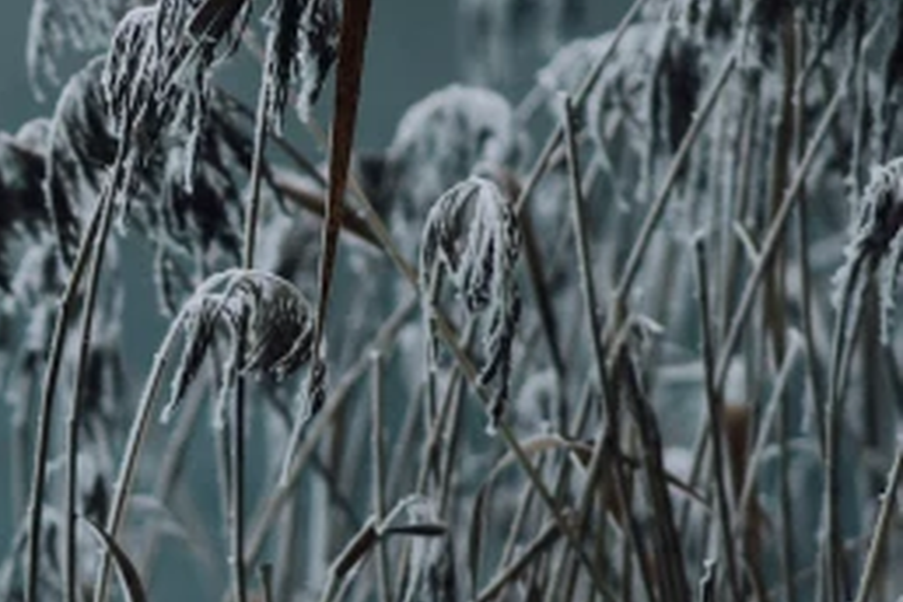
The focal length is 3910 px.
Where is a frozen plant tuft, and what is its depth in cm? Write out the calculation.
Position in the image: (477, 278)
Endpoints: (463, 183), (495, 418)
Size in the image = √((495 − 463)² + (418 − 183)²) = 237 px
Real size ≈ 12.0 cm
Depth = focal length × real size / size in the image = 3910 × 12.0 / 237 = 198.0 cm
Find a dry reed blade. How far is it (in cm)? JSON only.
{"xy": [351, 71], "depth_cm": 193.0}
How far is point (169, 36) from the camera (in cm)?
186.9
